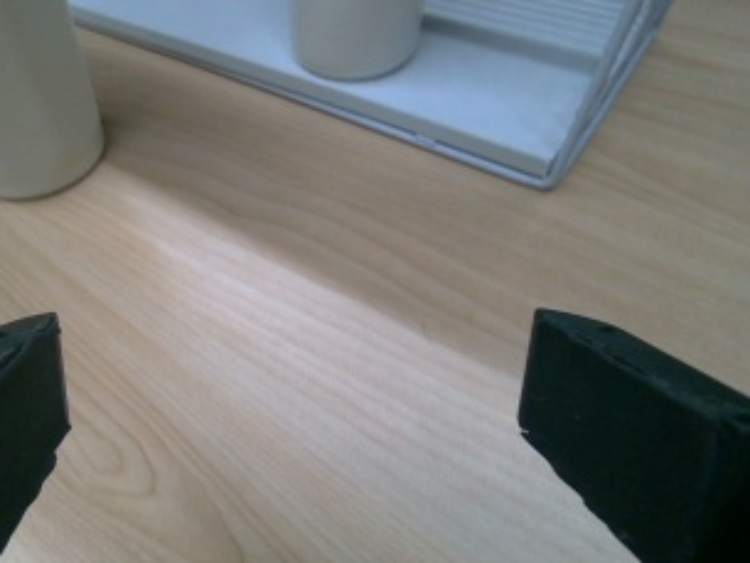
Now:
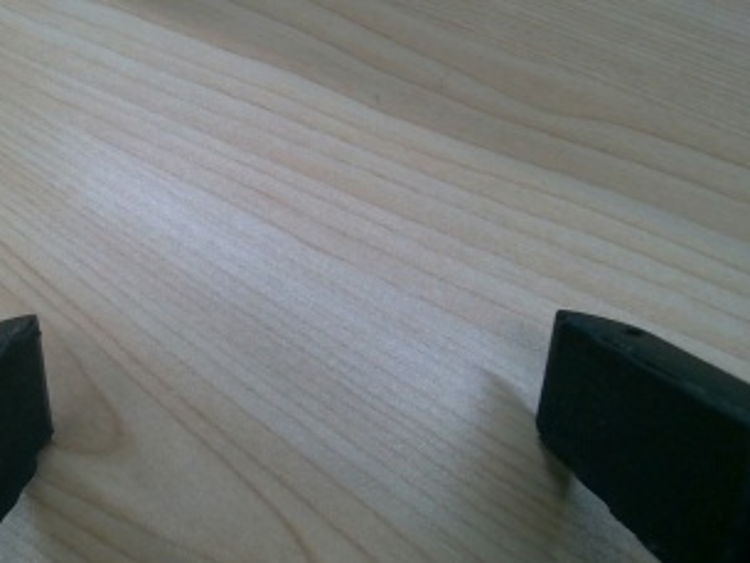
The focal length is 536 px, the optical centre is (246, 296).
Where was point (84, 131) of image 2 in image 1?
[221, 342]
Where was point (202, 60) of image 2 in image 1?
[300, 290]
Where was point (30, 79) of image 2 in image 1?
[185, 301]
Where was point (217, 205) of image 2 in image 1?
[308, 403]
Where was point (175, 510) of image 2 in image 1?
out of view
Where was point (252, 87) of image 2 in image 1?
[334, 313]
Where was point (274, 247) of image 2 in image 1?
[346, 437]
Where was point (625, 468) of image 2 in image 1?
on the gripper
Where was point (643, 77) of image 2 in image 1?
[624, 313]
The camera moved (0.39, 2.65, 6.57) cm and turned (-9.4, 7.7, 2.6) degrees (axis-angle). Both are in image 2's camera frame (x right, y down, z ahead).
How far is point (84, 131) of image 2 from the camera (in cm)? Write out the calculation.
In image 1: (221, 342)
Lens distortion: small
With the camera's turn undone = (221, 342) rotated by (9.4, -7.7, -2.6) degrees = (148, 257)
Shift in y = 257 - 131 = 126 px
Pixels from centre = 257 - 296 = -39 px
Depth = (focal length * move down - pixels from centre * move ahead) / shift = (536 * 2.65 - (-39) * 6.57) / 126 = (1420.4 - (-256.23)) / 126 = 1676.63 / 126 = 13.3 cm
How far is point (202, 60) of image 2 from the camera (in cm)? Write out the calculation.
In image 1: (300, 290)
Lens distortion: small
With the camera's turn undone = (300, 290) rotated by (9.4, -7.7, -2.6) degrees = (226, 200)
Shift in y = 200 - 60 = 140 px
Pixels from centre = 200 - 296 = -96 px
Depth = (focal length * move down - pixels from centre * move ahead) / shift = (536 * 2.65 - (-96) * 6.57) / 140 = (1420.4 - (-630.72)) / 140 = 2051.12 / 140 = 14.7 cm
